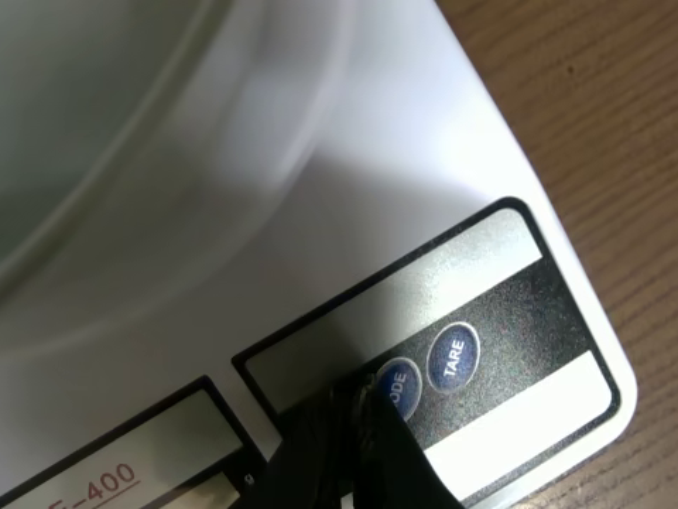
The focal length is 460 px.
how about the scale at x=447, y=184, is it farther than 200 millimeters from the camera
No.
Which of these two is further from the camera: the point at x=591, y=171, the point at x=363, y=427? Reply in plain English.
Measured from the camera, the farther of the point at x=591, y=171 and the point at x=363, y=427 is the point at x=591, y=171.
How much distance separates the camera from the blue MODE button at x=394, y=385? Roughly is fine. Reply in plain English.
The photo places the blue MODE button at x=394, y=385 at a depth of 96 millimeters.
